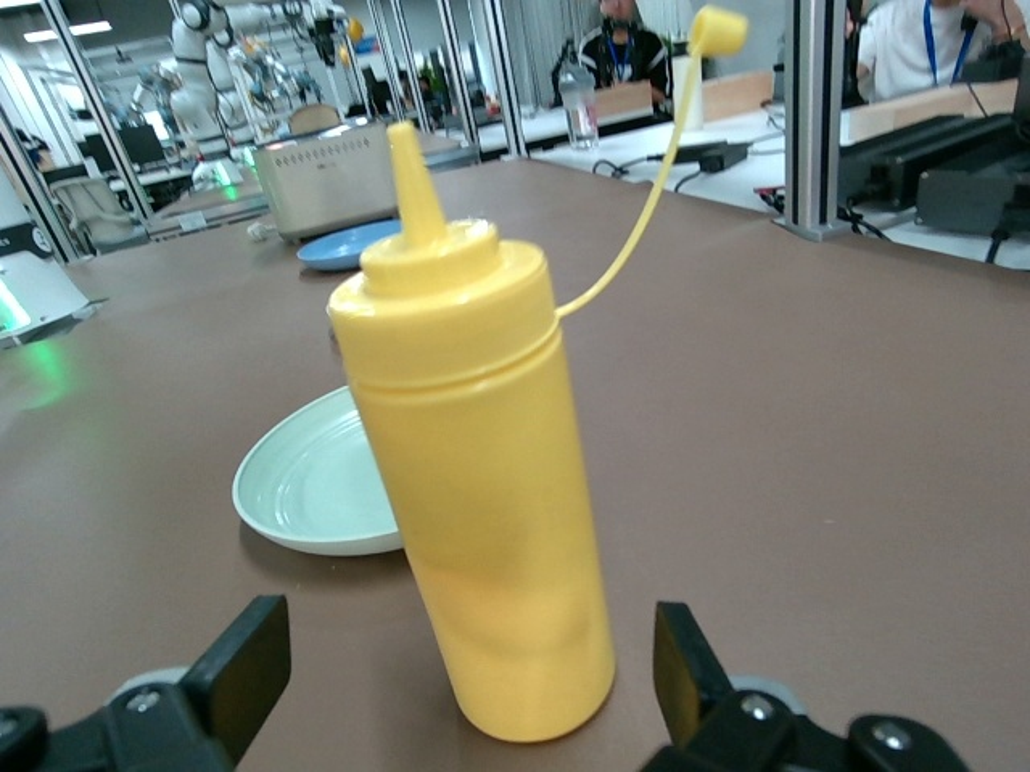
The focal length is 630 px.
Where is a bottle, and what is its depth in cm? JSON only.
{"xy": [444, 322], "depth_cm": 14.4}
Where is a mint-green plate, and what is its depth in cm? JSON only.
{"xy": [309, 491], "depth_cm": 37.7}
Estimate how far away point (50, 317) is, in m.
0.923
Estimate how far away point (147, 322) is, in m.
0.852
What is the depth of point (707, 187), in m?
0.965
